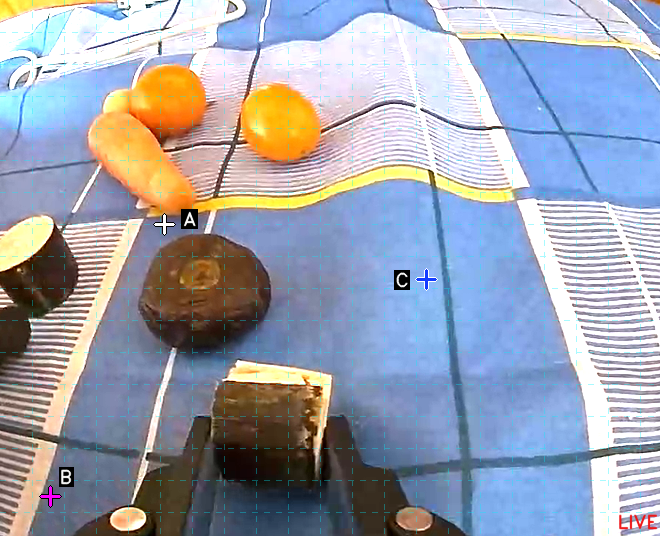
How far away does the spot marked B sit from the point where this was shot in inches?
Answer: Approximately 4.5 inches.
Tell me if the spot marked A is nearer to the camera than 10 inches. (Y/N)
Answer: Y.
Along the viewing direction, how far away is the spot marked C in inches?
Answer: Approximately 6.1 inches.
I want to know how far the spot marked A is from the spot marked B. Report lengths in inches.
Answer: Approximately 4.7 inches.
